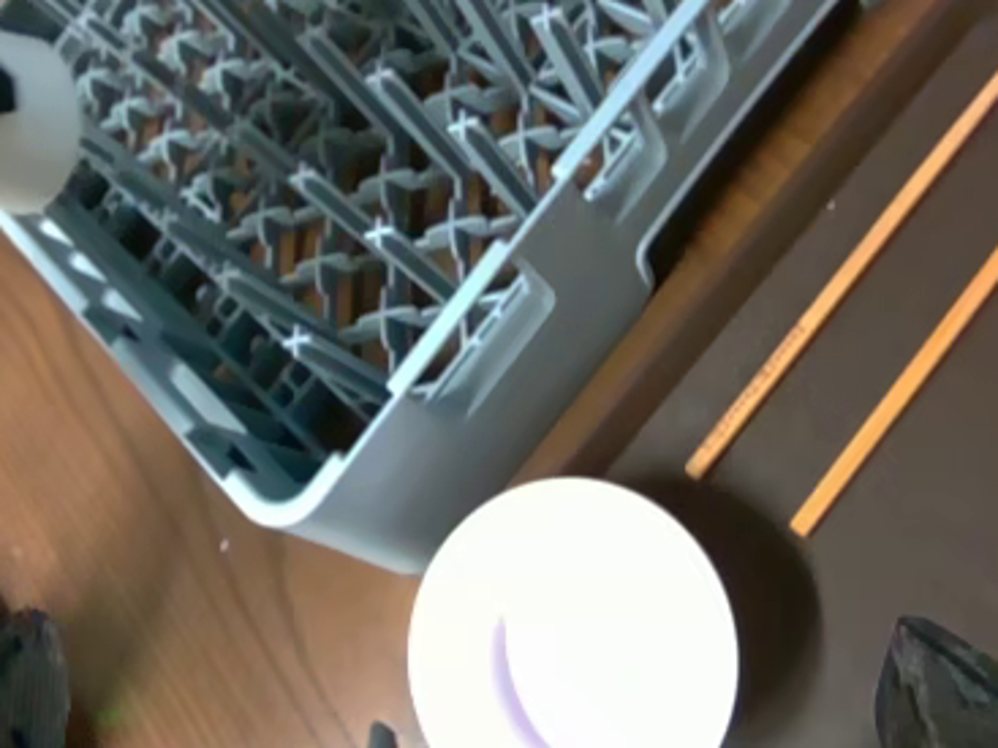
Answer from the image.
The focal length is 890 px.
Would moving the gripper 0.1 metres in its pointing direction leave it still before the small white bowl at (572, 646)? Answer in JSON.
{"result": true}
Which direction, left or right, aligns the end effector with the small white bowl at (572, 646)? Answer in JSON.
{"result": "right"}
